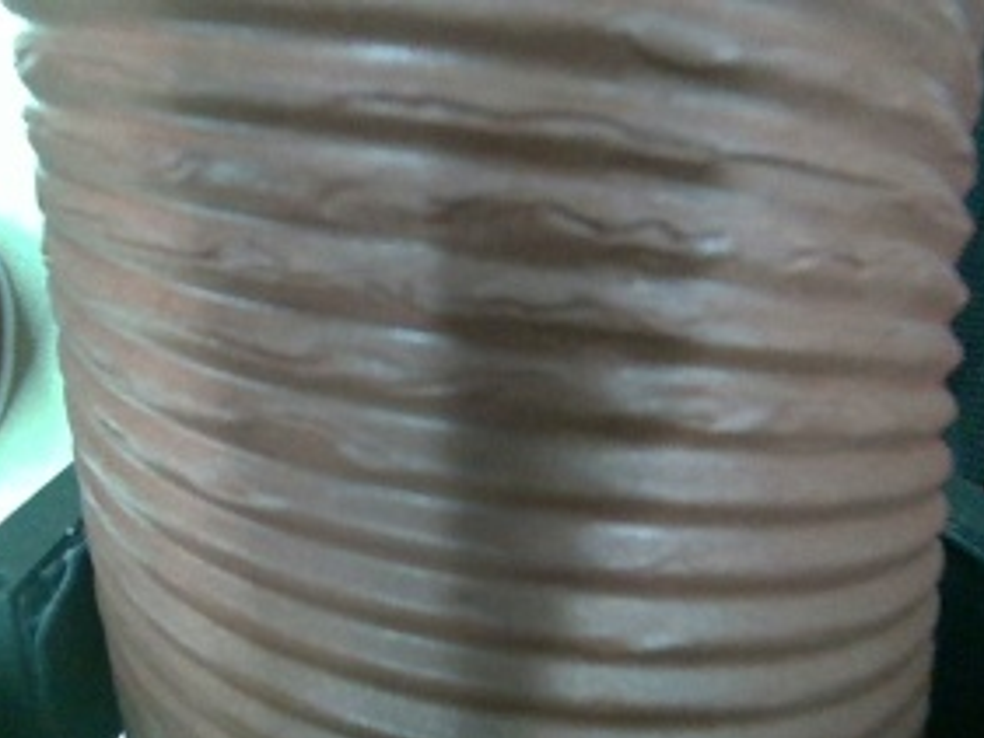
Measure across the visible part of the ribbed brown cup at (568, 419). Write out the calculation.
Real size ≈ 6.8 cm
Edges: (71, 419), (950, 419)
Size in pixels = 950 − 71 = 879 px
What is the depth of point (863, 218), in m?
0.048
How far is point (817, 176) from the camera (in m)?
0.046
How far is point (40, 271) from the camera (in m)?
0.176
